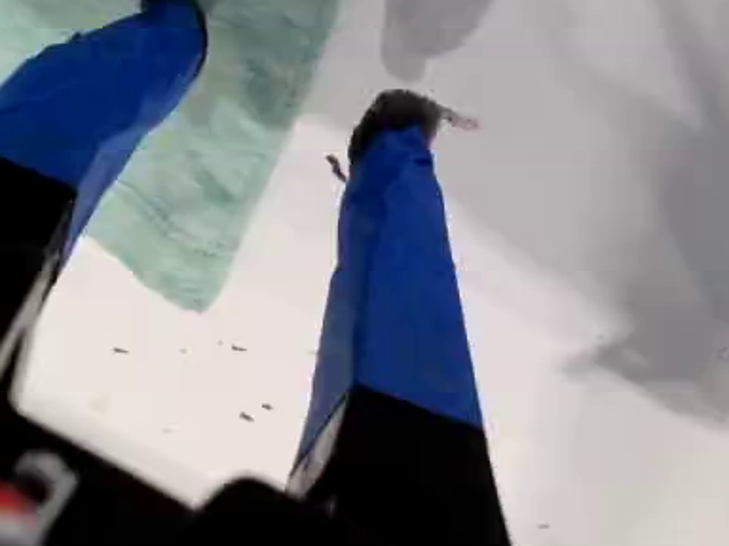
In this image, the depth of the point at (245, 38) is roughly 0.166m.
The camera sees the point at (462, 131) at a depth of 0.169m.
In the real scene, the point at (205, 103) and the point at (462, 131) are separated by 0.051m, point to point.
The point at (348, 74) lies at roughly 0.166m from the camera.
